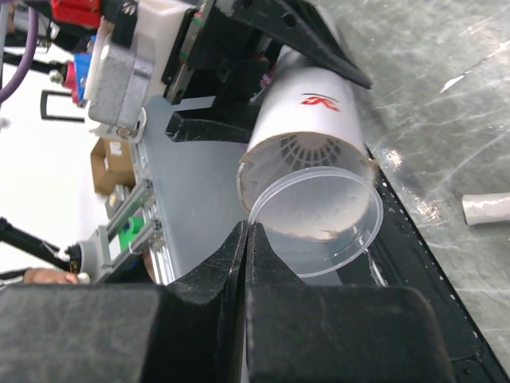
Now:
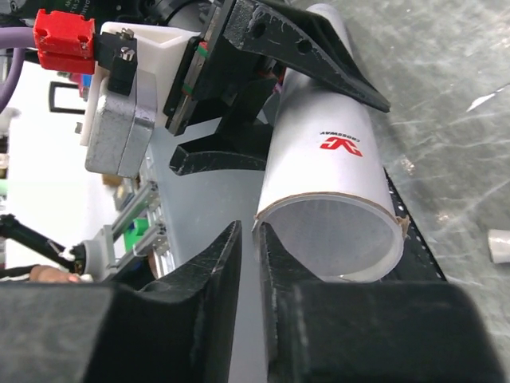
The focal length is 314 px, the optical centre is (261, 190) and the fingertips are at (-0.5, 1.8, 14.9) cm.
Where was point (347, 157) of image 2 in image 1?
[326, 111]
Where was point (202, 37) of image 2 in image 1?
[198, 9]
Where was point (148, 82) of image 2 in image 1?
[148, 44]
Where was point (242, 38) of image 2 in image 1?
[232, 6]
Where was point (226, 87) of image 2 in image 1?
[220, 60]
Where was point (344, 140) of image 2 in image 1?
[324, 99]
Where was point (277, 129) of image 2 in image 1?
[266, 97]
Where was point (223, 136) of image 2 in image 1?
[216, 110]
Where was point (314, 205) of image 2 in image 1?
[293, 148]
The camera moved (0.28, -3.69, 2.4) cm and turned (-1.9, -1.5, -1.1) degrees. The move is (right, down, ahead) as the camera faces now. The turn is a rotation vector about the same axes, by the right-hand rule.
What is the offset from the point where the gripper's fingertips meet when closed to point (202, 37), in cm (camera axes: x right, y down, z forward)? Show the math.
In image 1: (198, 9)
Lens distortion: small
Corrected for the turn = (198, 9) rotated by (1.9, 1.5, 1.1) degrees = (209, -5)
Parallax in y = -5 - 37 = -42 px
Pixels from centre = -5 - 190 = -195 px
Depth = (focal length * move down - pixels from centre * move ahead) / parallax = (314 * (-3.69) - (-195) * 2.4) / (-42) = (-1158.66 - (-468)) / (-42) = -690.66 / (-42) = 16.4 cm
Right of the camera = (x - centre x) * depth / focal length = (202 - 261) * 16.4 / 314 = -3.1 cm
Down from the camera = (y - centre y) * depth / focal length = (37 - 190) * 16.4 / 314 = -8.0 cm
From the fingertips = (right, down, depth) - fingertips = (-3.1, -8.0, 16.4) - (-0.5, 1.8, 14.9) = (-2.6, -9.8, 1.5) cm
Is that point where the fingertips would close? no
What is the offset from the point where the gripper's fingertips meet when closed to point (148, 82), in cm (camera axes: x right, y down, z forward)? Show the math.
In image 1: (148, 44)
Lens distortion: small
Corrected for the turn = (148, 44) rotated by (1.9, 1.5, 1.1) degrees = (158, 30)
Parallax in y = 30 - 82 = -52 px
Pixels from centre = 30 - 190 = -160 px
Depth = (focal length * move down - pixels from centre * move ahead) / parallax = (314 * (-3.69) - (-160) * 2.4) / (-52) = (-1158.66 - (-384)) / (-52) = -774.66 / (-52) = 14.9 cm
Right of the camera = (x - centre x) * depth / focal length = (148 - 261) * 14.9 / 314 = -5.4 cm
Down from the camera = (y - centre y) * depth / focal length = (82 - 190) * 14.9 / 314 = -5.1 cm
From the fingertips = (right, down, depth) - fingertips = (-5.4, -5.1, 14.9) - (-0.5, 1.8, 14.9) = (-4.9, -6.9, 0.0) cm
Is that point where the fingertips would close? no
